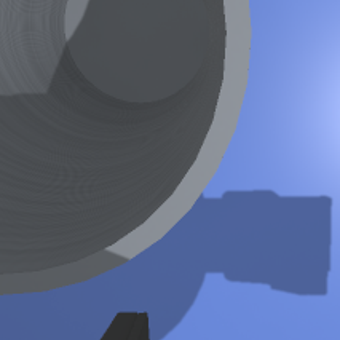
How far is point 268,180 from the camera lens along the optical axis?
19.2 cm

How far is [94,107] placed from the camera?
0.173 meters

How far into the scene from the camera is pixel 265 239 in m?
0.197

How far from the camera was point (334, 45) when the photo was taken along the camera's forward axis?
0.591ft

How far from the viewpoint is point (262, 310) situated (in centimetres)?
20.2

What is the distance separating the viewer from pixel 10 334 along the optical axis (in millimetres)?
216
